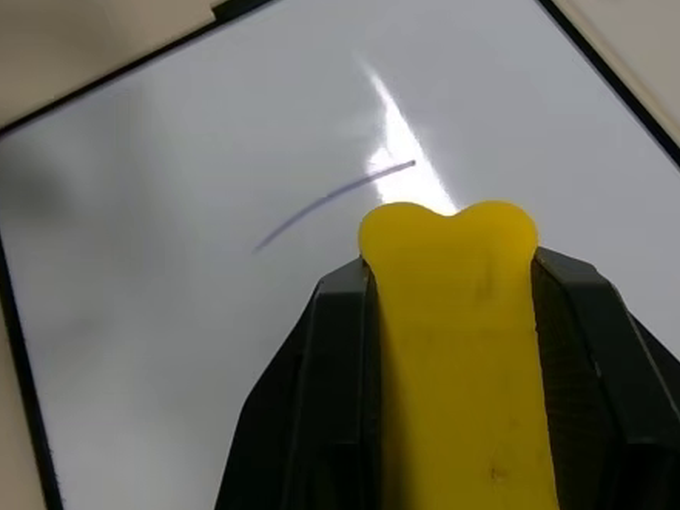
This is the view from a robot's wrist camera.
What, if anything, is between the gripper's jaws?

A yellow object with two rounded lobes at its end is between the black jaws.

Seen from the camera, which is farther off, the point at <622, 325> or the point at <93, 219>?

the point at <93, 219>

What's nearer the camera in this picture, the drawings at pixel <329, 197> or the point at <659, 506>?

the point at <659, 506>

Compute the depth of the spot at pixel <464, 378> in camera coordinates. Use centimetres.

8.6 centimeters

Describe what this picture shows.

A black gripper with a yellow piece between its jaws is over a glossy white board with black edges, which has a single curved bluish-purple line on it.

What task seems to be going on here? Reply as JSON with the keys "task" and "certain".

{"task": "drawing on or wiping a whiteboard", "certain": false}

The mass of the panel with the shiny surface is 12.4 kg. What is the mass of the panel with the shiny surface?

The panel's mass is 12.4 kg.

